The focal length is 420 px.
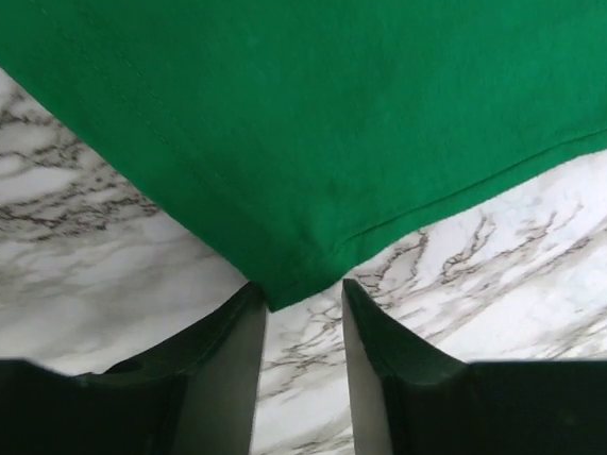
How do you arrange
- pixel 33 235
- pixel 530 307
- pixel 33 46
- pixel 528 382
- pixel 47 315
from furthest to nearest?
pixel 530 307 > pixel 47 315 > pixel 33 235 > pixel 33 46 > pixel 528 382

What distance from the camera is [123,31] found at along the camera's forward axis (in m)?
0.091

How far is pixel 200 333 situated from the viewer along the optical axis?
3.65 inches

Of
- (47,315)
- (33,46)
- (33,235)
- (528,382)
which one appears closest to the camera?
(528,382)

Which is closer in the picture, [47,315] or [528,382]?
[528,382]

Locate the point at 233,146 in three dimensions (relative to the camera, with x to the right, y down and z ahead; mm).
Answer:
(-19, -22, 114)

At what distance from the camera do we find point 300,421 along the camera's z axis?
23.0 cm

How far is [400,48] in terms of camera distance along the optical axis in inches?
4.12

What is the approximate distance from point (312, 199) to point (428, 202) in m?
0.040

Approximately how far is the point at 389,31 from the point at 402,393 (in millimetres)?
87

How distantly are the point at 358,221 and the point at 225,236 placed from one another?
1.70 inches

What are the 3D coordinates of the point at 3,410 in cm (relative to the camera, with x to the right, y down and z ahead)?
(-2.4, 1.5, 3.4)

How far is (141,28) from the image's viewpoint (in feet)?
0.300

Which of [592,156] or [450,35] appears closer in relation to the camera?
[450,35]

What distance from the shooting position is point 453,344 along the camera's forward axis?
211 mm

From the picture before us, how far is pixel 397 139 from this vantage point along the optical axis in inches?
4.75

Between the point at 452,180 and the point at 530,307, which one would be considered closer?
the point at 452,180

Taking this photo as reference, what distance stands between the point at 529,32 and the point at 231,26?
7.8 centimetres

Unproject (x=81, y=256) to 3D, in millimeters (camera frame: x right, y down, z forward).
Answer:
(-68, 9, 129)

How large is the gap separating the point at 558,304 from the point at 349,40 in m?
0.181

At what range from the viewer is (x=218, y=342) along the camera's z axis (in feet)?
0.285

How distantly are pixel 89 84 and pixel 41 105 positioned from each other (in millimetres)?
13

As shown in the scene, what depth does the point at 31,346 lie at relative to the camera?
14.9cm
